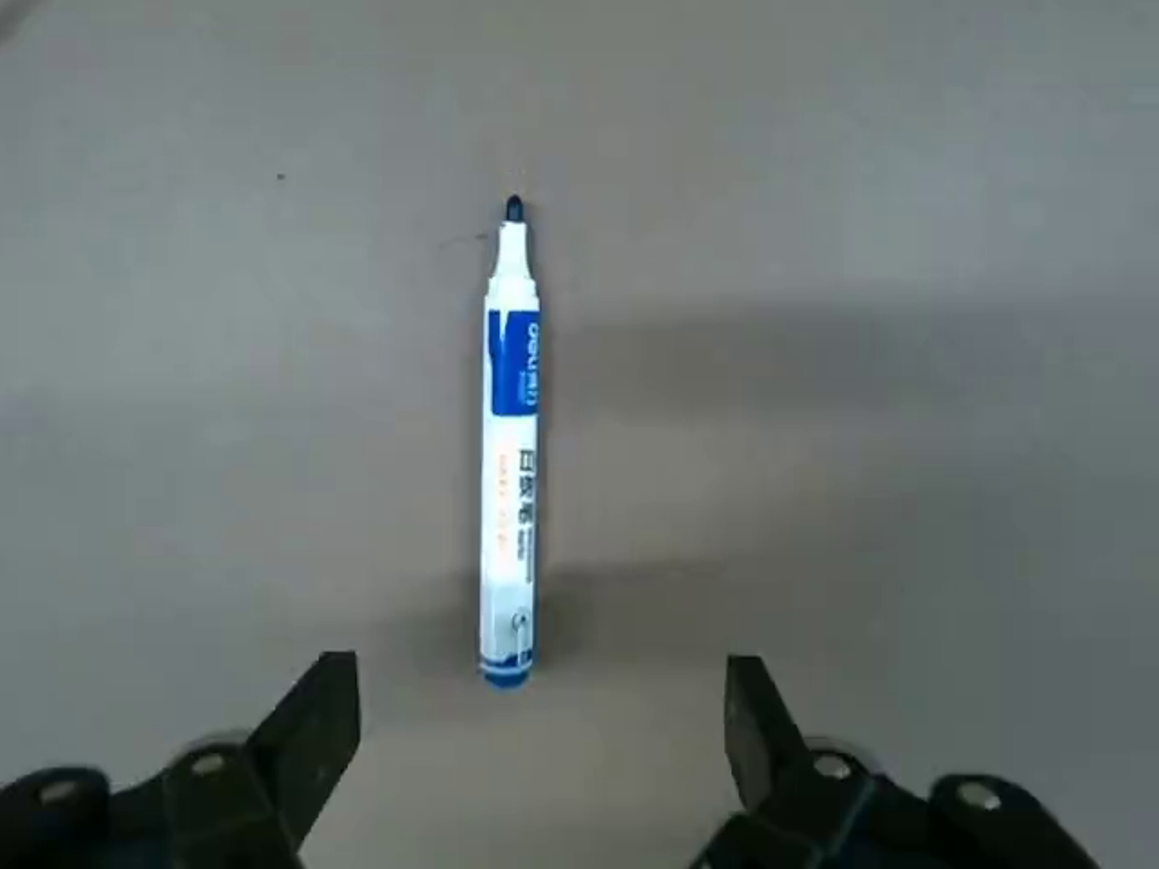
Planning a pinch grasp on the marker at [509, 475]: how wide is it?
Approximately 1.5 cm
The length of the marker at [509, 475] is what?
Approximately 13.6 cm
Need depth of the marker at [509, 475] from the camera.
Approximately 19.4 cm
